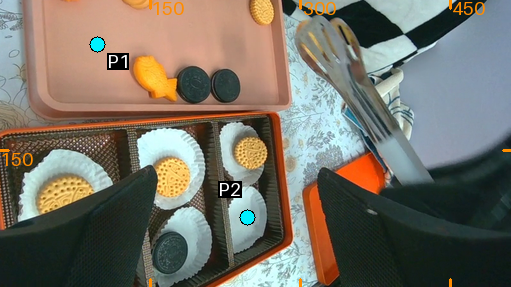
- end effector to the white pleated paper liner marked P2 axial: 93 millimeters
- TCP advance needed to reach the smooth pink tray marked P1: 178 millimeters
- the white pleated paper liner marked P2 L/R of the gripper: right
